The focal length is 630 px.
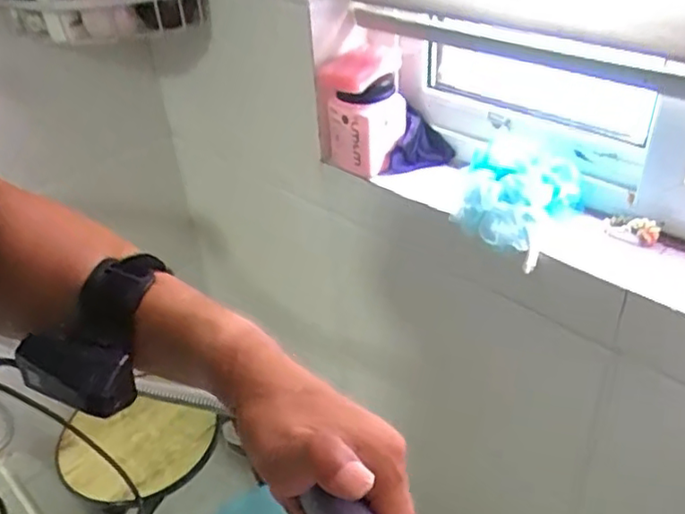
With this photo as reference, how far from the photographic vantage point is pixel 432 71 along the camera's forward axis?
0.87m

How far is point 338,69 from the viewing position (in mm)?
810

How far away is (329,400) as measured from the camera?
0.35 metres

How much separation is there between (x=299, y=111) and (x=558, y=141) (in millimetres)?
378

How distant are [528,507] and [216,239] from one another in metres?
0.74

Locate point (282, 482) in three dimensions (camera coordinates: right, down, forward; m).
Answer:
(-0.030, 0.111, 0.309)

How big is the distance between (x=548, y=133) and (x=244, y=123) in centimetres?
54.0

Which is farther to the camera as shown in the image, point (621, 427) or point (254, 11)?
point (254, 11)

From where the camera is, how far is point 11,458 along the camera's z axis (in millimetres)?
1207

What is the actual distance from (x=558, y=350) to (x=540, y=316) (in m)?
0.05

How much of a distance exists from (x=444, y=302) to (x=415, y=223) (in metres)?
0.12

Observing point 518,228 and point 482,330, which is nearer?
point 518,228

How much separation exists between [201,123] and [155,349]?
853 millimetres

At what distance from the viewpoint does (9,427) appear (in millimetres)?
1167

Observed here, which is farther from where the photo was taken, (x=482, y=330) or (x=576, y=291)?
(x=482, y=330)

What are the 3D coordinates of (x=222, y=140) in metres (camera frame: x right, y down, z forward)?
(-0.217, -0.211, 1.132)

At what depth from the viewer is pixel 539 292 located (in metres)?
0.71

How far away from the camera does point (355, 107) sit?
0.79 m

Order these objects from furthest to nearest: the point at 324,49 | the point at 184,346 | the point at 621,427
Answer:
the point at 324,49
the point at 621,427
the point at 184,346

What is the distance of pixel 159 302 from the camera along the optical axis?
1.241 ft

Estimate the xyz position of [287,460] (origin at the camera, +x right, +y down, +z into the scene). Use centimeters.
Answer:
(-2.7, 9.9, 30.4)

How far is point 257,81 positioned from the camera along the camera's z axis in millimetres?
984

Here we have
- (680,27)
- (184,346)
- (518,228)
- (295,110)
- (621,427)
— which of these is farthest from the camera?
(295,110)
